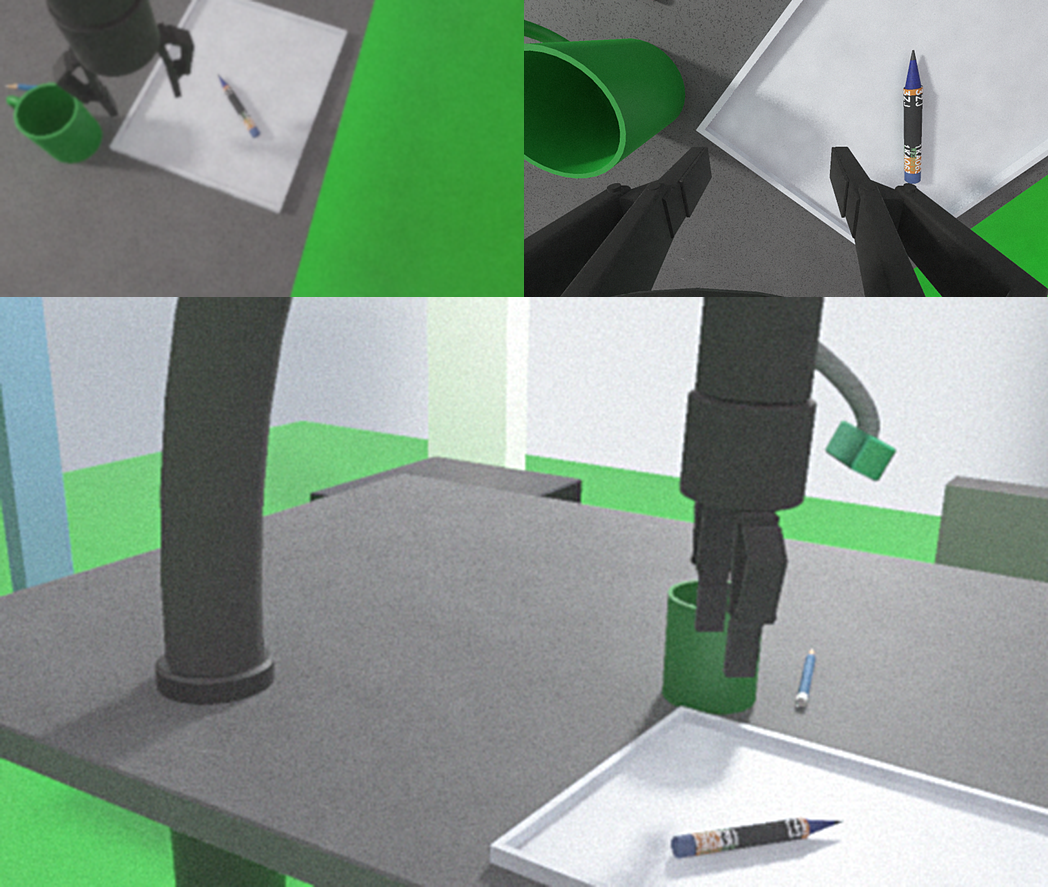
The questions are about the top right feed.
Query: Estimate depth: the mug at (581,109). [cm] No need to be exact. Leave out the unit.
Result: 19
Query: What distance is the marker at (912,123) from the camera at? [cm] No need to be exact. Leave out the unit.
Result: 20
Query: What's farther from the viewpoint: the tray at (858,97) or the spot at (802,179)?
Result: spot at (802,179)
